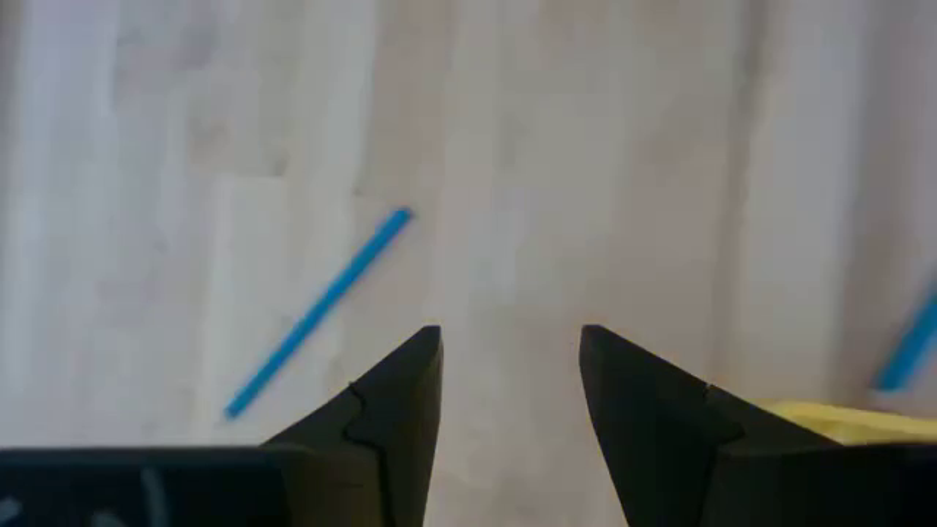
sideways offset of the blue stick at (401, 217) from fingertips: left 5 cm
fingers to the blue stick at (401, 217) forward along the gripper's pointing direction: 16 cm
